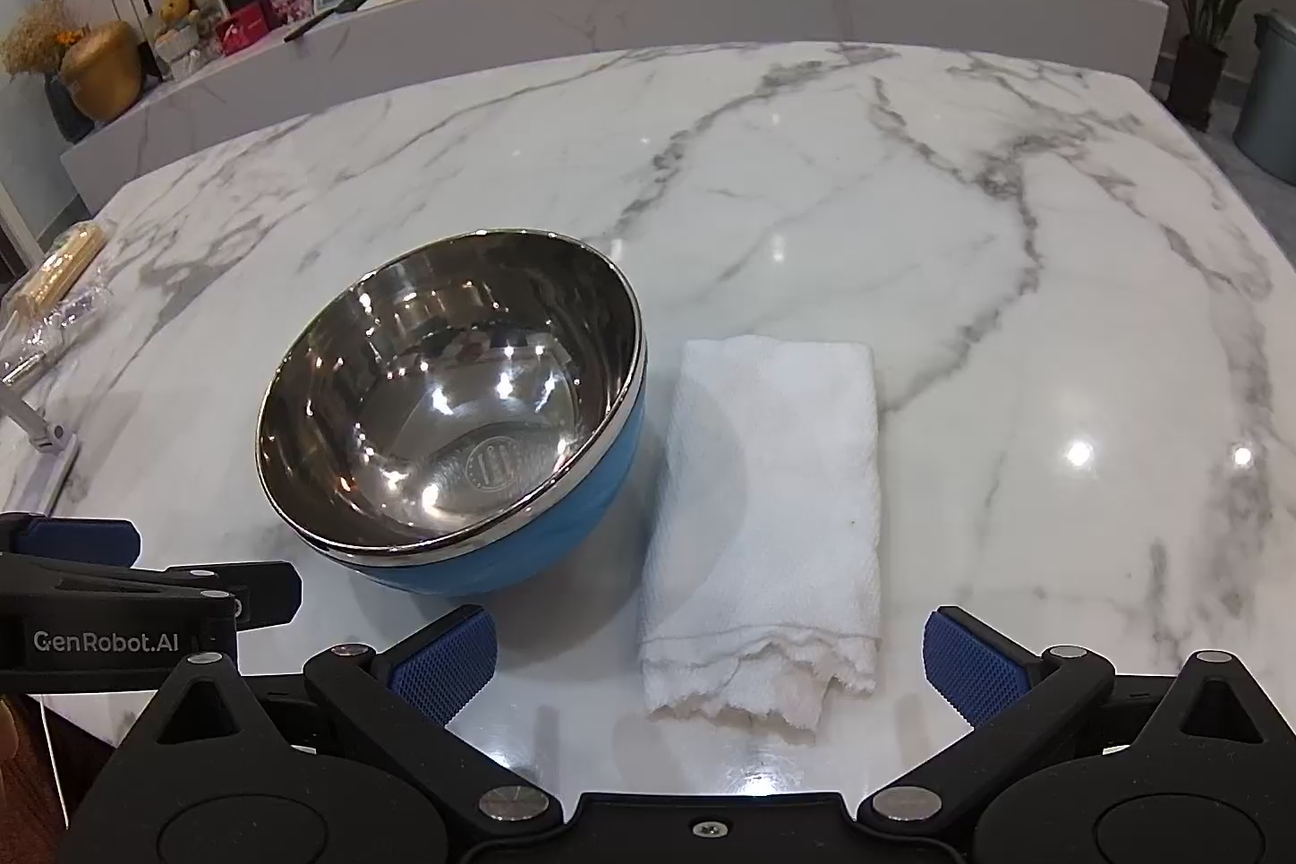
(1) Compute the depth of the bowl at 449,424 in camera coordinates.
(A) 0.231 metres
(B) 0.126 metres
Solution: A
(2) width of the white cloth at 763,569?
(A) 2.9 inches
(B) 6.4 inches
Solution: A
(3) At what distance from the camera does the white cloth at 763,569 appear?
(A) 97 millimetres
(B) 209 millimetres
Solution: B
